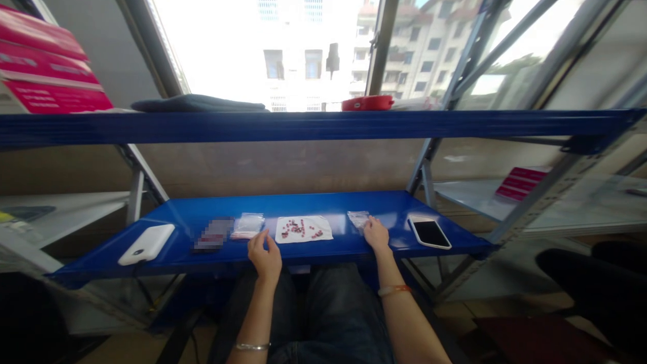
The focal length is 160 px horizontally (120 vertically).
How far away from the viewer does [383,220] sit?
0.90 m

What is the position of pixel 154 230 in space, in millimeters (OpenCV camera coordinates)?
(-499, 188, 434)

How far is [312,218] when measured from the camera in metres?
0.58

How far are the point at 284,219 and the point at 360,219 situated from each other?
10.11 inches

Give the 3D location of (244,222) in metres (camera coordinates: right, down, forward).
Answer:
(-0.253, 0.173, 0.499)

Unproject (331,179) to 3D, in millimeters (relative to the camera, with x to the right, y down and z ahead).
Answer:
(46, -23, 1047)

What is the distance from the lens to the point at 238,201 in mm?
966

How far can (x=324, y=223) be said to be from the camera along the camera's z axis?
55.5 cm

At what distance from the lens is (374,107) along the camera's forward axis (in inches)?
10.66

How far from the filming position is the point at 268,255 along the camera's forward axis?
0.34m

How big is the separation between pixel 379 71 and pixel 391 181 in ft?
2.60

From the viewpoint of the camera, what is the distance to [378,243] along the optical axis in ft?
1.40

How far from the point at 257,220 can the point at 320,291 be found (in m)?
0.32

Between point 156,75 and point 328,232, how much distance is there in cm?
100.0

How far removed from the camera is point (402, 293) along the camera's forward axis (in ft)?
1.07

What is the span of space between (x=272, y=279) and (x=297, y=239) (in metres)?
0.16

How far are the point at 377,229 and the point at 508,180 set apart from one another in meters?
0.59

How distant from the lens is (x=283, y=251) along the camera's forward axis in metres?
0.44
